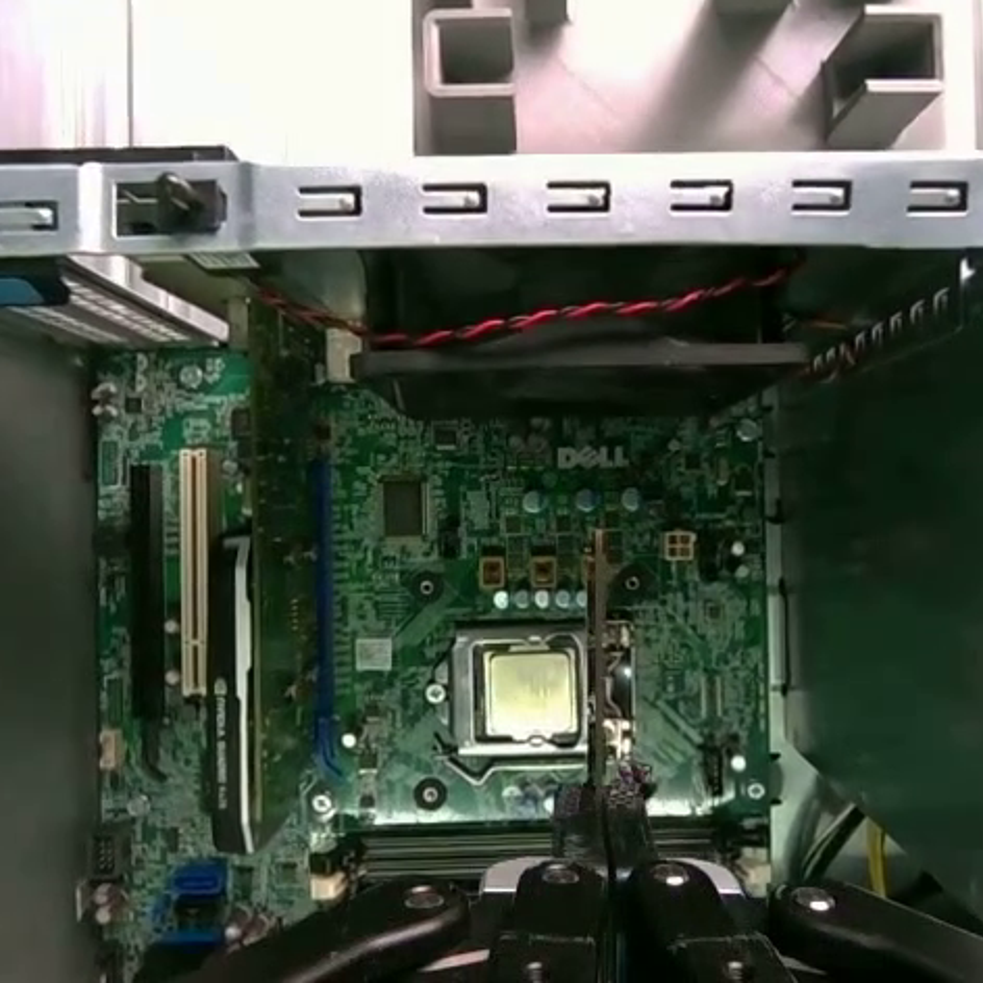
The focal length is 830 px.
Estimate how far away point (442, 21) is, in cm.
27.4
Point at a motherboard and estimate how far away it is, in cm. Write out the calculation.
Pixel: (348, 638)
Edge pixels: (101, 647), (768, 628)
Apparent span = √((768 - 101)² + (647 - 628)²) = 667 px
Real span ≈ 24.3 cm
Distance = focal length × real span / apparent span = 830 × 24.3 / 667 = 30.2 cm
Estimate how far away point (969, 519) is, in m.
0.178
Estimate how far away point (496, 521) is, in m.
0.302
